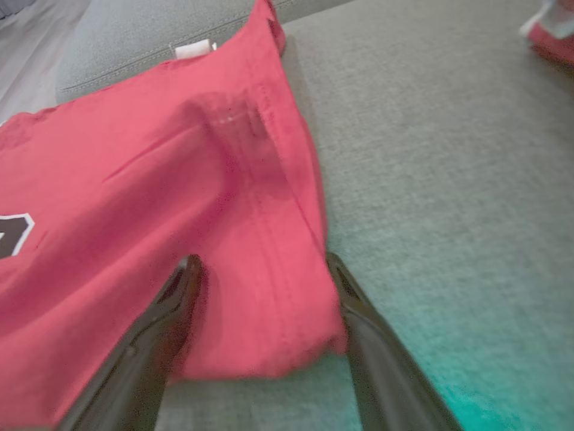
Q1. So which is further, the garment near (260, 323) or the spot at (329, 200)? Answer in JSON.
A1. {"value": "spot at (329, 200)"}

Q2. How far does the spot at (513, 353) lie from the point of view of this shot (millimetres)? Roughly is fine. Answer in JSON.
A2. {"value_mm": 77}

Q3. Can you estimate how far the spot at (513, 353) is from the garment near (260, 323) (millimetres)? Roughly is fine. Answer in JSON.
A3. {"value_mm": 67}

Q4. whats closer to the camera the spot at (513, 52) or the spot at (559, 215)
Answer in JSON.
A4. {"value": "spot at (559, 215)"}

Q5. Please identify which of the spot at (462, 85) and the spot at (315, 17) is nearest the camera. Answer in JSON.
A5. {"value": "spot at (462, 85)"}

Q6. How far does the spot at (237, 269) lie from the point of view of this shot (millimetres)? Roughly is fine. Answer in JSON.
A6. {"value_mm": 98}

